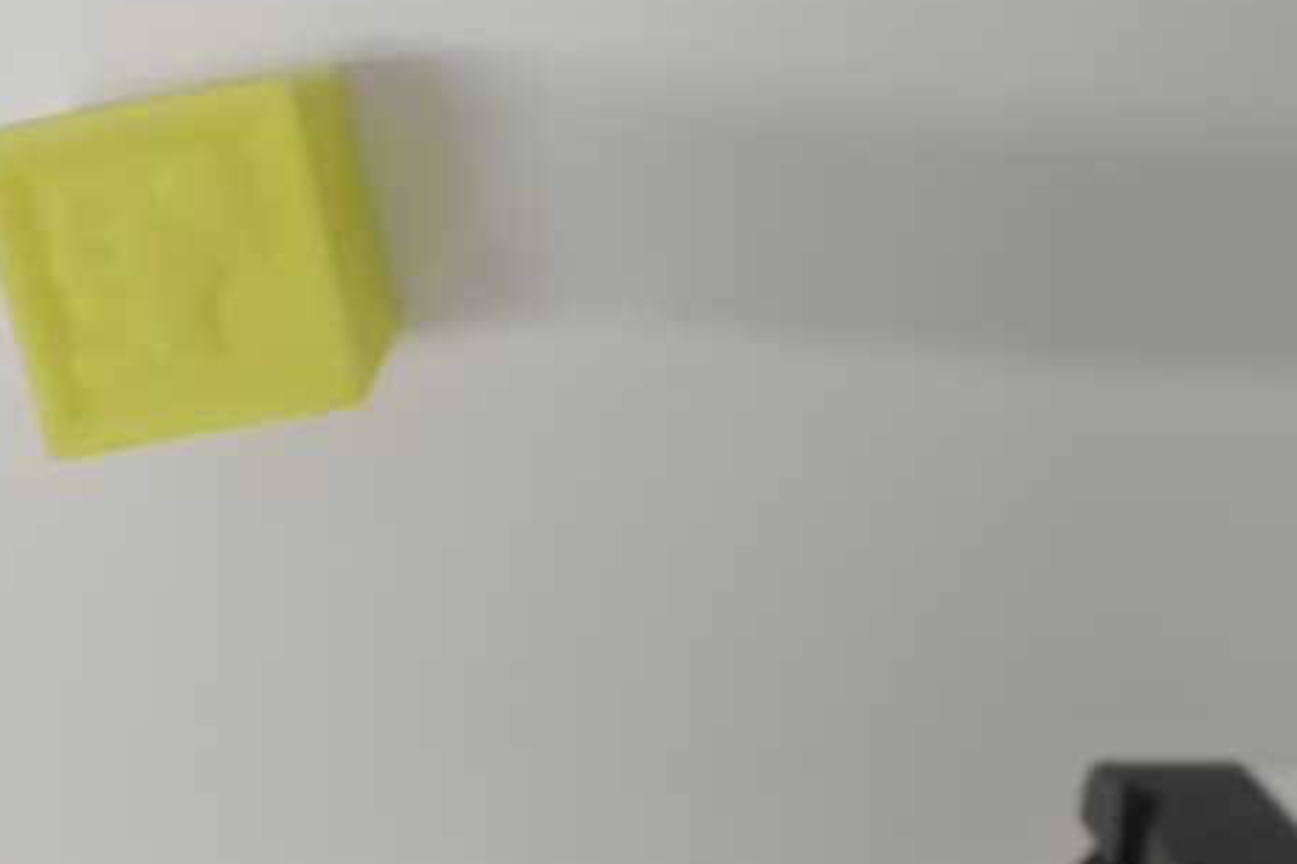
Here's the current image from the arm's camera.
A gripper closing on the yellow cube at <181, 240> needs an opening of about 2.6 in.
